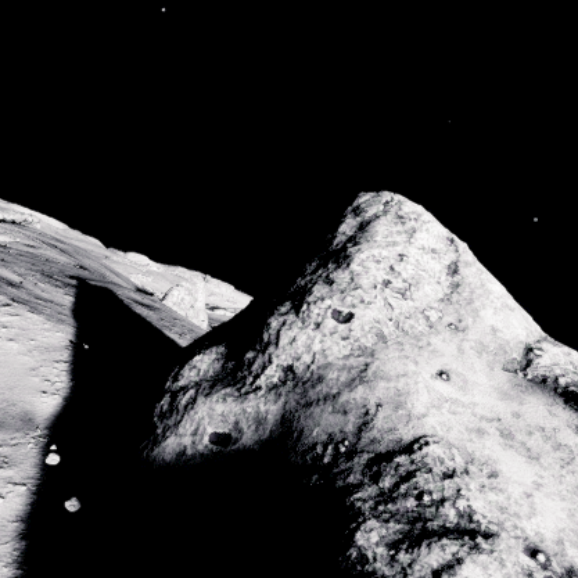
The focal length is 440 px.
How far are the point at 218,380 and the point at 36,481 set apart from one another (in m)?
1.62

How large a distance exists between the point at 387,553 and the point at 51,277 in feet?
25.1

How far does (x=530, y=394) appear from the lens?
186 cm

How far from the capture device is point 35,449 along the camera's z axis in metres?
3.09

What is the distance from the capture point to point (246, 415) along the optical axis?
2.02 metres

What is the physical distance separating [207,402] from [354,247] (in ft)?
3.67

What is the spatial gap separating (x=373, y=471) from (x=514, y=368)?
0.90 meters

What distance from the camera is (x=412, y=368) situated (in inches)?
74.6

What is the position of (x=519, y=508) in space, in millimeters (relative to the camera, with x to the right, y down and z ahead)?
(686, 662, 1339)

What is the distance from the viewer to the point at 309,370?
79.7 inches

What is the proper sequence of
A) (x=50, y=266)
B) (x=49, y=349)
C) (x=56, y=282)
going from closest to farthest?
(x=49, y=349), (x=56, y=282), (x=50, y=266)

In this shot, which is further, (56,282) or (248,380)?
(56,282)

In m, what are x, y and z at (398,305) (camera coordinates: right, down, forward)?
(0.52, 0.09, 2.15)

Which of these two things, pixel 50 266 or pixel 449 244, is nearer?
pixel 449 244

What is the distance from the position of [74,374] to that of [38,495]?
1554mm

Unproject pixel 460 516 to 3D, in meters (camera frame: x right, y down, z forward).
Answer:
(0.50, 0.67, 1.29)

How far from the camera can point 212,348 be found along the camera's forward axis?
254 centimetres

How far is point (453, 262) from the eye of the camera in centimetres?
239

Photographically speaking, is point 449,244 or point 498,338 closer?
point 498,338

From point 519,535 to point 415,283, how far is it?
122 centimetres

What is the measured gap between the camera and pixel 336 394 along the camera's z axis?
1864 mm

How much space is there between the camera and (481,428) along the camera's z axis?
5.45ft

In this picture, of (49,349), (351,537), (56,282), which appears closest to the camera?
(351,537)
